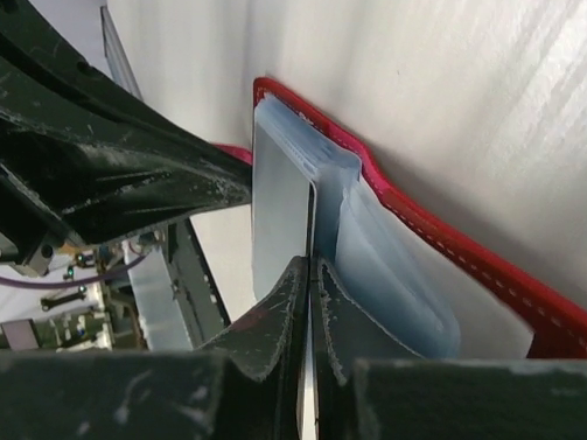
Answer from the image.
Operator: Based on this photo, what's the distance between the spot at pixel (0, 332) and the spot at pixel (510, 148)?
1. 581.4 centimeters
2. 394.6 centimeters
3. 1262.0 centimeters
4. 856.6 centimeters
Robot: 2
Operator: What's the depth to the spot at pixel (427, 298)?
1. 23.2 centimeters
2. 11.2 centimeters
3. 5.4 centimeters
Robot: 2
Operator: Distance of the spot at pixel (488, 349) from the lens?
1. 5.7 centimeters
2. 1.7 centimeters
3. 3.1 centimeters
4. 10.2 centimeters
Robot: 4
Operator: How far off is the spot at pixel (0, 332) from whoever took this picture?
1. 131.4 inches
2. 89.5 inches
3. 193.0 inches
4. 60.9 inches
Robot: 1
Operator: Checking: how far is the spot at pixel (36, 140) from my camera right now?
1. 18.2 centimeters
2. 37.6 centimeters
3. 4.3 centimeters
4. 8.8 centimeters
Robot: 1
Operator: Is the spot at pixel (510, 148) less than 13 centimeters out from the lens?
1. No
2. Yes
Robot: 2
